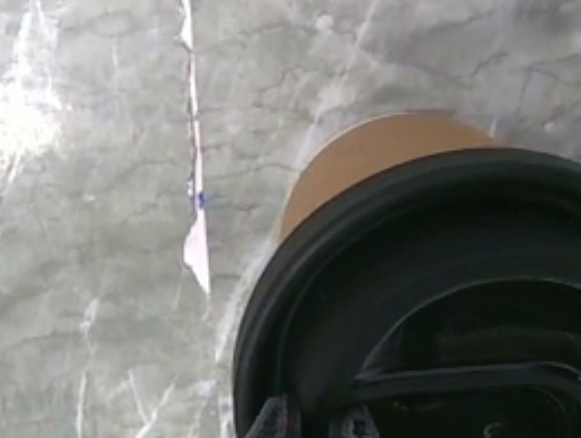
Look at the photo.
Q: Give me the range from the camera to pixel (505, 248).
A: About 13 centimeters.
Q: Give me the range from the camera to pixel (523, 115).
A: About 23 centimeters.
Q: Give me the range from the camera to pixel (207, 369).
A: About 25 centimeters.
Q: Give me the range from the camera to pixel (86, 371).
A: About 25 centimeters.
Q: Give me the range from the camera to pixel (32, 99).
A: About 22 centimeters.
Q: Give me the range from the camera to pixel (146, 1).
A: About 22 centimeters.
Q: camera to pixel (214, 398) distance pls
A: I'd say 26 centimeters.
